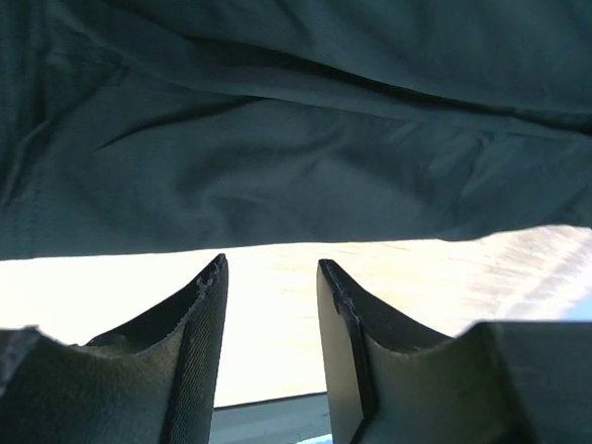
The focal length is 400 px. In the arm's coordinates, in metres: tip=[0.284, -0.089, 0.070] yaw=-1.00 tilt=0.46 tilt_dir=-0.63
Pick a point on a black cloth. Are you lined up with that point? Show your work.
Black cloth: at (263, 150)
Where the gripper would land: (229, 185)
Error right in the image: about 0.017 m
Error up in the image: about 0.015 m
Image right, in the arm's axes = (cos(yaw), sin(yaw)) = (cos(-1.00), sin(-1.00)) = (0.540, -0.841)
Image up, in the arm's axes = (-sin(yaw), cos(yaw)) = (0.841, 0.540)
Move = error right * image right + error up * image up = 0.017 * (0.540, -0.841) + 0.015 * (0.841, 0.540) = (0.022, -0.006) m
Target = tip + move = (0.284, -0.089) + (0.022, -0.006) = (0.306, -0.095) m
Length of the move = sqrt(0.022^2 + (-0.006)^2) = 0.023 m
Lined up (within 0.02 m)? 0.023 >= 0.02, so no
